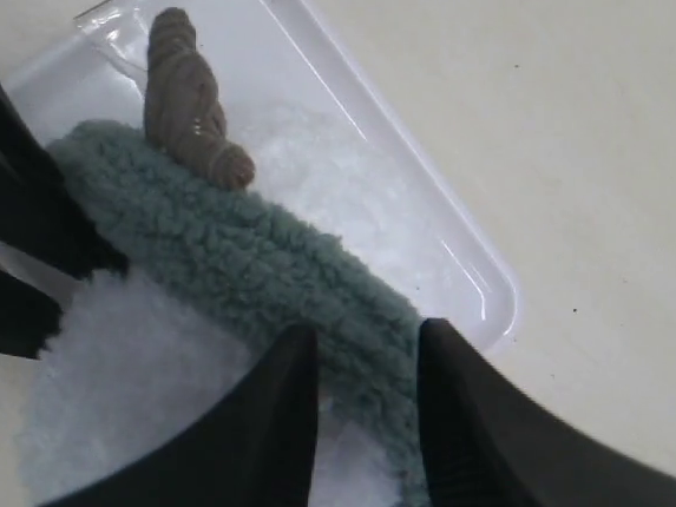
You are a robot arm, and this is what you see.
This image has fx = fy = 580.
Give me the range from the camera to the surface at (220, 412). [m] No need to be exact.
0.08 m
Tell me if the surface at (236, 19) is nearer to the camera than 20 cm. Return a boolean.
false
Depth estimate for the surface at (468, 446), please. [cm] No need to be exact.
8 cm
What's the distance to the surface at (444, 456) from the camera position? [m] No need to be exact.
0.10 m
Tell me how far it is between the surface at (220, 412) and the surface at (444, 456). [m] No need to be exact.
0.04 m
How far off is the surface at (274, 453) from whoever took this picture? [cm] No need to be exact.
7 cm
